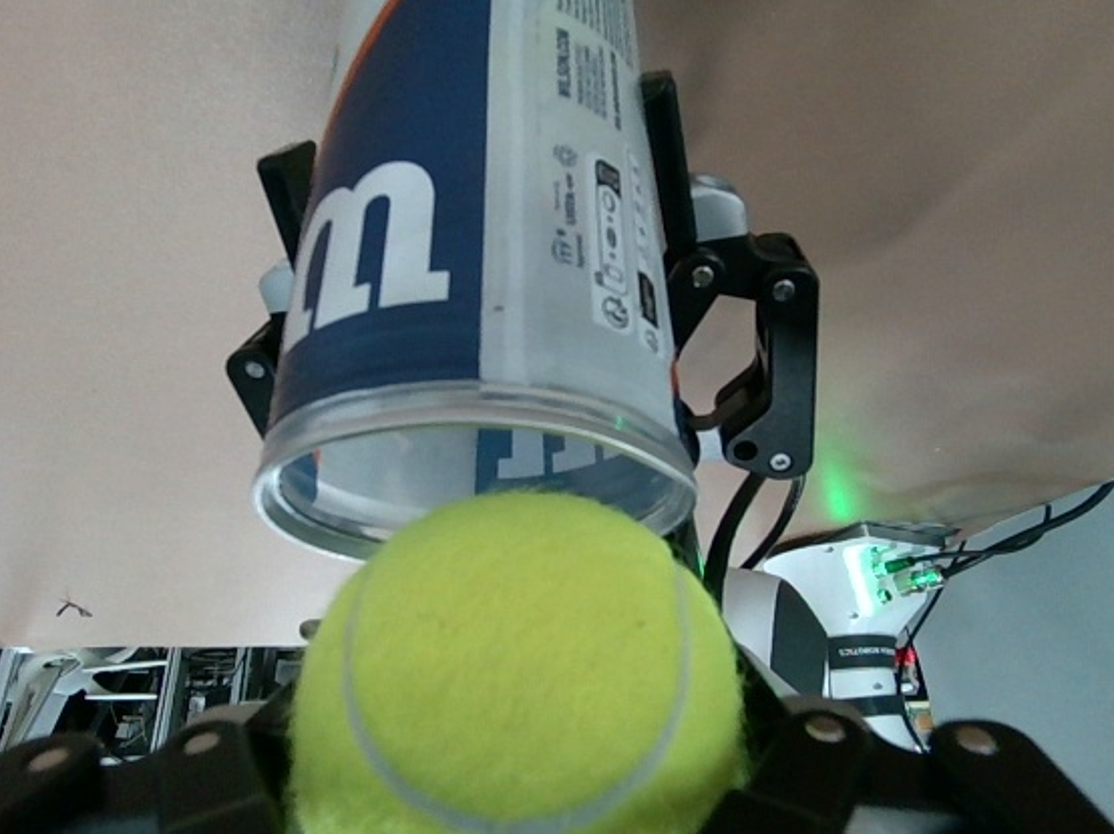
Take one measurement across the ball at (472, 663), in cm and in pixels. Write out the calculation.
True size ≈ 6.5 cm
Opposite edges: (304, 663), (736, 663)
Size in pixels = 736 - 304 = 432 px
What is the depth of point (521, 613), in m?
0.11
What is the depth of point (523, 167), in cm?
14.2
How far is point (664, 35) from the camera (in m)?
0.30
